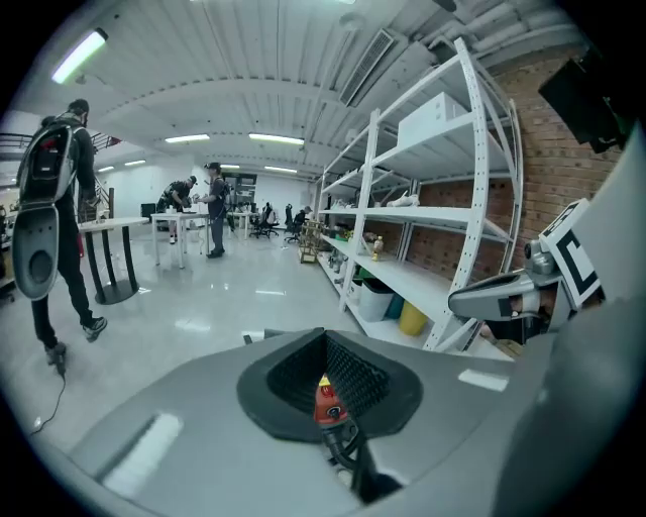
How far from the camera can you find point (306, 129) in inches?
115.68

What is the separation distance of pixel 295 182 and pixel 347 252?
5.303 meters

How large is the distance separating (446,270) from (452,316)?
0.823 metres

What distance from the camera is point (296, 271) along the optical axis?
2.450 meters

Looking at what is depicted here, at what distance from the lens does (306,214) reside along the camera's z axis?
4667 millimetres

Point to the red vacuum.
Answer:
(326, 403)

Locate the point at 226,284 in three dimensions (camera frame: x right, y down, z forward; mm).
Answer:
(-1159, 351, 1667)

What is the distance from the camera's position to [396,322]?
109.0cm

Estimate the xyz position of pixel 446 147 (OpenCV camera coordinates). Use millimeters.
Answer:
(713, -615, 607)

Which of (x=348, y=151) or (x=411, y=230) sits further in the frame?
(x=348, y=151)

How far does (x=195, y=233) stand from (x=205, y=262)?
80.87 inches

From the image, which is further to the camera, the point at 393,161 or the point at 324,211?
the point at 324,211

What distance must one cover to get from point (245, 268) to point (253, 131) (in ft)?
11.381

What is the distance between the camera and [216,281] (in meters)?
1.679

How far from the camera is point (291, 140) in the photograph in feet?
9.274

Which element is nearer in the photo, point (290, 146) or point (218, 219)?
point (218, 219)

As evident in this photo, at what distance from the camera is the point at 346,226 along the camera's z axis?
2.802 metres

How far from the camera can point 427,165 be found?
2.971 feet
